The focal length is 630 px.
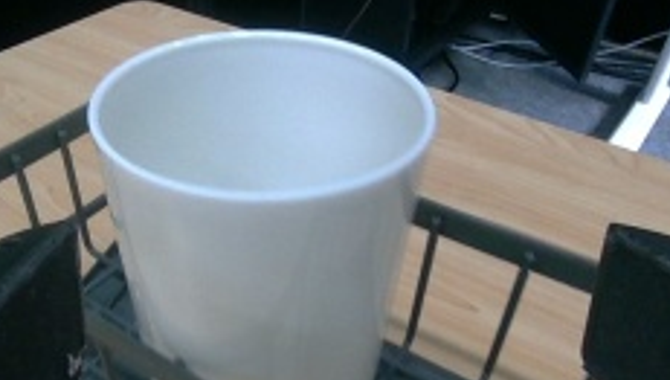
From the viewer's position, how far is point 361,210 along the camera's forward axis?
117 mm

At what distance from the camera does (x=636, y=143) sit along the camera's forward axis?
1.59 meters

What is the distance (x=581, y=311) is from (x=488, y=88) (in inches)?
62.34

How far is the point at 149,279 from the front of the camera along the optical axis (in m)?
0.13

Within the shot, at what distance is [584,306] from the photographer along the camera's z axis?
305 mm

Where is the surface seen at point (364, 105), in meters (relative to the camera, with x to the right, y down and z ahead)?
(0.007, -0.022, 0.166)

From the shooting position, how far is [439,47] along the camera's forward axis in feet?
6.12

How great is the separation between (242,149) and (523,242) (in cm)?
8.3

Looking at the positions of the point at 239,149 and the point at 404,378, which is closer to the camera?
the point at 239,149

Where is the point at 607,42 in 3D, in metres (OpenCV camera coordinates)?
(0.806, -0.438, 1.996)

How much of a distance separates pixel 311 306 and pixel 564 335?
0.647 ft

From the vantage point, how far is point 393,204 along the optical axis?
0.12 m

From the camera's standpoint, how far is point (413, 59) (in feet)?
5.69

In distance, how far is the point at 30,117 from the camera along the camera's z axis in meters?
0.41

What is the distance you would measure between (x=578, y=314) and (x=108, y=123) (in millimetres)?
241

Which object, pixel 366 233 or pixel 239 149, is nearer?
pixel 366 233

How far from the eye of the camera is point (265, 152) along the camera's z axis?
0.18 m

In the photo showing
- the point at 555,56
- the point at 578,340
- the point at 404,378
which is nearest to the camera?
the point at 404,378

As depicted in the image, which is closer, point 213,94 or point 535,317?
point 213,94

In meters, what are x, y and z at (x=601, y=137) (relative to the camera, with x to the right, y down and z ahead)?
(0.657, -0.127, 1.647)

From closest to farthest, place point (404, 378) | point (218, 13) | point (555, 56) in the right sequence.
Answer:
point (404, 378), point (218, 13), point (555, 56)

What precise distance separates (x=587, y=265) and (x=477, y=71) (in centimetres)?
179.7

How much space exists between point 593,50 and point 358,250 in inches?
63.87
